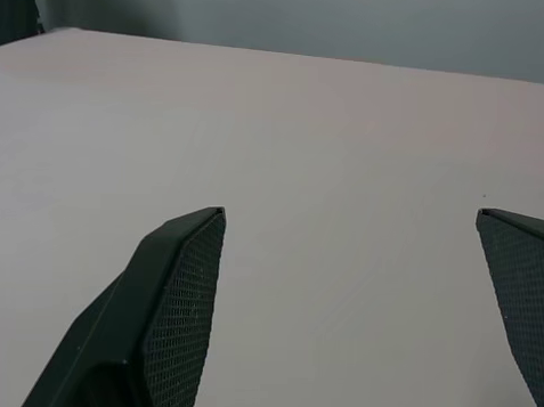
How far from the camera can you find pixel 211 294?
0.096 meters

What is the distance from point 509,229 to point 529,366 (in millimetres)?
25

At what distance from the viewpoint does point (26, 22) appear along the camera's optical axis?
2.784 feet

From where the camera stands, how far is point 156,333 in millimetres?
65

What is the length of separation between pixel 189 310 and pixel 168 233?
14 millimetres

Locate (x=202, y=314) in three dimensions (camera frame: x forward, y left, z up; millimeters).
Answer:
(88, 13, -21)

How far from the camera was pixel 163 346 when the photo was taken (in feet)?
0.220

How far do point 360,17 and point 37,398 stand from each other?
0.850 m

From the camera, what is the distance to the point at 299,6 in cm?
83.7

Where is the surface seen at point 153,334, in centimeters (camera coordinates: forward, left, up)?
(6.4, 1.6, -1.8)

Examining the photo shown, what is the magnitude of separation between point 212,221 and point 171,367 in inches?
1.28

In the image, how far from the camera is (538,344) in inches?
2.96

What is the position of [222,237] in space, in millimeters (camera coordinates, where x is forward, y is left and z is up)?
(104, 11, -8)

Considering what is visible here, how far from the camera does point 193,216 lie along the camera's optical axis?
0.315ft

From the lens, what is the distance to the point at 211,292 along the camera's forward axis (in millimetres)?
96

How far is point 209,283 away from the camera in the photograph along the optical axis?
93 millimetres
